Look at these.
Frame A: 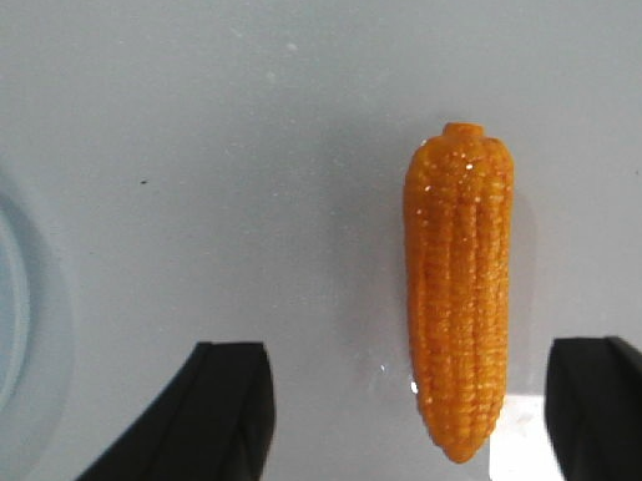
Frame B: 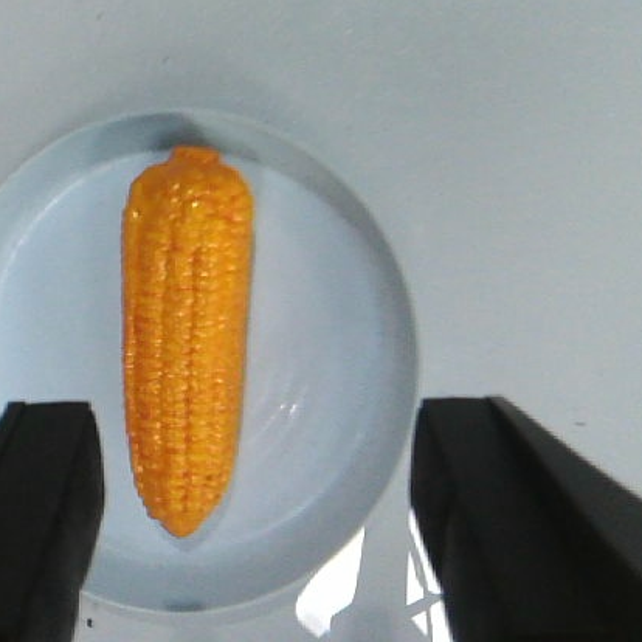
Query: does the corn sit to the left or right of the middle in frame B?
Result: Left
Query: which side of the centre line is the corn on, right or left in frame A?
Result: Right
